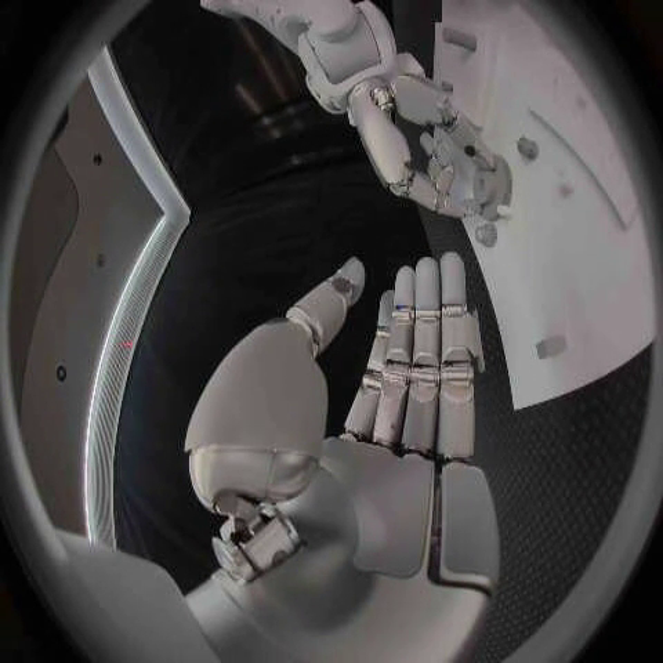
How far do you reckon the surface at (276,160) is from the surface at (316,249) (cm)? Around 70.8 cm, point to point.
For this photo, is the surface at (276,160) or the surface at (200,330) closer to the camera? Going with the surface at (200,330).
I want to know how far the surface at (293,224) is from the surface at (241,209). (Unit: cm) Looks like 52.2 cm.
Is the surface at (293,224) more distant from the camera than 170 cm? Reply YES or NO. NO
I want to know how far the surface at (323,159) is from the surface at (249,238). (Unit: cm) approx 62.4 cm
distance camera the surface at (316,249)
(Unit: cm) Approximately 78.6 cm.
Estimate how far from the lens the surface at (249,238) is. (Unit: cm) It's roughly 92.8 cm from the lens.
